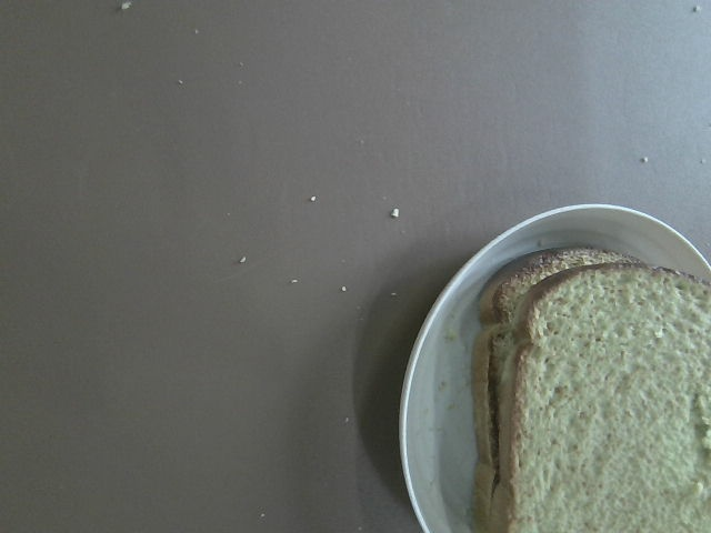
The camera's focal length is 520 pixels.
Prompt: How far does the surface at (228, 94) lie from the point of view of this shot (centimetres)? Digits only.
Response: 22

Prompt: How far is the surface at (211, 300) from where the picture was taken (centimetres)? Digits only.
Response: 22

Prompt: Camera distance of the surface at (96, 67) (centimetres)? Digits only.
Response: 20

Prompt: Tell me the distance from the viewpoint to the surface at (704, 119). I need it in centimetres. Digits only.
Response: 30

